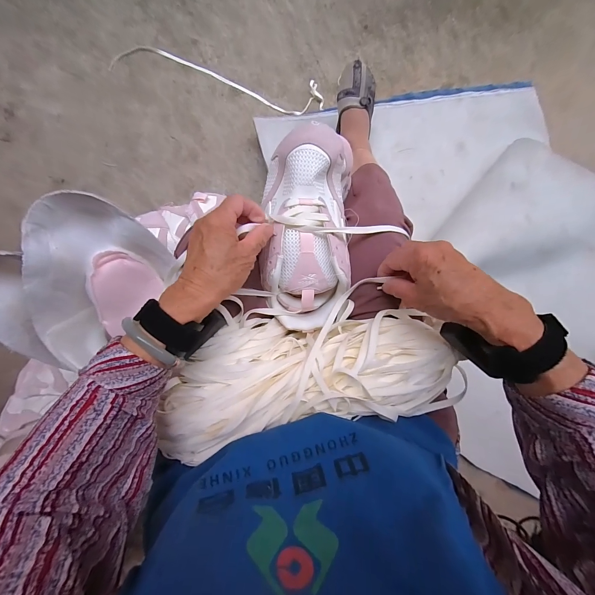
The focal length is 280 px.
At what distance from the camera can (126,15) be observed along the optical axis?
0.766 m

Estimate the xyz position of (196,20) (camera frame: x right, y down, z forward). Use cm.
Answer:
(-27.6, -76.0, 76.4)

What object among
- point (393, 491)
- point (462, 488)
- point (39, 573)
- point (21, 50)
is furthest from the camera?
point (21, 50)

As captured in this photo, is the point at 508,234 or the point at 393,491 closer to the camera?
the point at 393,491

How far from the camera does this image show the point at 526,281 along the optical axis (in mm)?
752

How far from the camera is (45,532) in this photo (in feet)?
0.608

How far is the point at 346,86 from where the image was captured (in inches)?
24.09

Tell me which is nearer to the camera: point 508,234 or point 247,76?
point 508,234

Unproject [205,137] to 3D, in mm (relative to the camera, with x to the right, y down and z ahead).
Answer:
(-248, -430, 748)

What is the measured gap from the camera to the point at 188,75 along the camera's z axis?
0.756 meters

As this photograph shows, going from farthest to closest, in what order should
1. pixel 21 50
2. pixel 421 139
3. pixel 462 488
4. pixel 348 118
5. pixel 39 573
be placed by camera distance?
pixel 21 50, pixel 421 139, pixel 348 118, pixel 462 488, pixel 39 573

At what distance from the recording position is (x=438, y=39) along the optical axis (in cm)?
76.0

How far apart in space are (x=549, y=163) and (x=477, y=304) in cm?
76.0

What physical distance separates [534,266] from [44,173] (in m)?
1.321

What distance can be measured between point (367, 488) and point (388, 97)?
0.888 metres

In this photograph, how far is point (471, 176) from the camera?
2.361 feet

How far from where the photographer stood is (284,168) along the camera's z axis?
0.333m

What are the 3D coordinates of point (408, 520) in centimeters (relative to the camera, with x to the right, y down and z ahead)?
(8.2, 16.4, 20.5)

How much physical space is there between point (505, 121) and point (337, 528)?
3.220ft

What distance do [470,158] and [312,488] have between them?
836 millimetres

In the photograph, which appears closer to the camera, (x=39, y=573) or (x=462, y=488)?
(x=39, y=573)

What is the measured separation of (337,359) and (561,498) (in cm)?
22.3

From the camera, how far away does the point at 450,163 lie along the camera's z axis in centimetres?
72.2
